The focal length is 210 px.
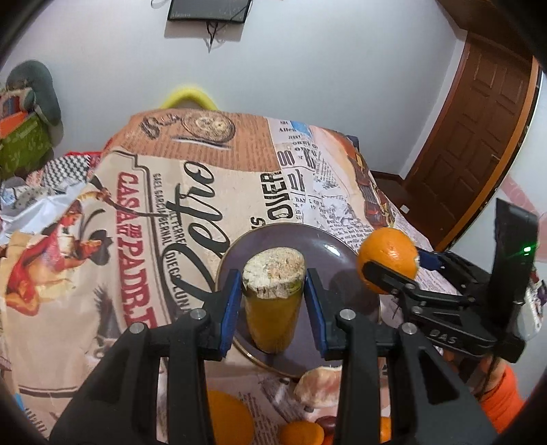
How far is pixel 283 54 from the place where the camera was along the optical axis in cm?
92.3

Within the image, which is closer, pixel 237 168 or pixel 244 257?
pixel 244 257

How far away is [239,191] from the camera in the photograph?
1.142 ft

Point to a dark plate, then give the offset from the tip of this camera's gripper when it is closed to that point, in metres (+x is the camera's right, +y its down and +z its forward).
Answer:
[328,253], offset (0.072, 0.009, 0.144)

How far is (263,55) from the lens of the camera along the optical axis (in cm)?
90.4

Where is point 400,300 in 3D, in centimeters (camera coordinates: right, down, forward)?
(9.4, 5.9, 12.7)

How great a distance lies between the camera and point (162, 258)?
0.220 m

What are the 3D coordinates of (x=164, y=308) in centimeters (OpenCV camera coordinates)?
(-11.0, 8.9, 17.8)

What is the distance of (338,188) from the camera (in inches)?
15.80

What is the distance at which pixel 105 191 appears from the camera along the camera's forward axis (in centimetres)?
22.8

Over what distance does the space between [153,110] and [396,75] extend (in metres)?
1.656

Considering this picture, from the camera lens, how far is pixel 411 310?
104 mm

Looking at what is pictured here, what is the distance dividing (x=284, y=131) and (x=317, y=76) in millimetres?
912

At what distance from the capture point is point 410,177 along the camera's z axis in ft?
6.102

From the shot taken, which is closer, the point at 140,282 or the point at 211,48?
the point at 140,282

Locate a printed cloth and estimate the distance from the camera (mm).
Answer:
(143, 205), 268 mm

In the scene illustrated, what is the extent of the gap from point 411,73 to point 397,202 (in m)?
1.178

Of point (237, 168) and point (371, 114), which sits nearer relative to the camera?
point (237, 168)

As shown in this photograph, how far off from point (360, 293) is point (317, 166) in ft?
0.948

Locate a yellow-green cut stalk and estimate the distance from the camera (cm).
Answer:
(272,318), 11.1 cm
